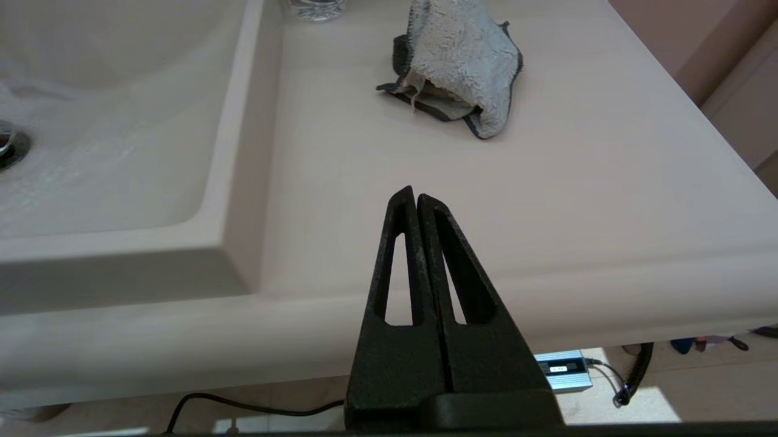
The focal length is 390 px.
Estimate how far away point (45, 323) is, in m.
0.223
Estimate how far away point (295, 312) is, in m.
0.231
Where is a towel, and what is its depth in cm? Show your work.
Position in the image: (462, 67)
Endpoints: (405, 34), (513, 84)
Size in pixels = √((513 − 405)² + (84 − 34)²) = 119 px
True size ≈ 9.5 cm
Distance = focal length × true size ÷ size in pixels = 390 × 9.5 ÷ 119 = 31.1 cm
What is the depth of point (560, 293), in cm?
24.4
